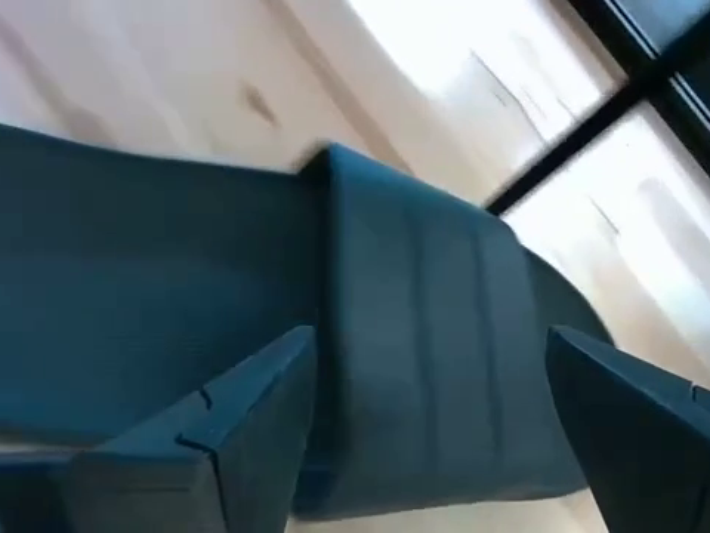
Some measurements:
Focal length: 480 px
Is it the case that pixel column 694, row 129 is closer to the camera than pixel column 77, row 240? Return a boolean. False
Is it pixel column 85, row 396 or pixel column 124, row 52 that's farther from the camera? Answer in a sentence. Pixel column 124, row 52 lies farther out.
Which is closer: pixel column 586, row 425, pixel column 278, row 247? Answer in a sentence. The closer one is pixel column 586, row 425.
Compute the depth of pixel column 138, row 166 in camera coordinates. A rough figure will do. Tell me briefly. About 16 centimeters.
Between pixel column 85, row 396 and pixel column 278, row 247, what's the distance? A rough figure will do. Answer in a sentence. That's roughly 7 centimeters.
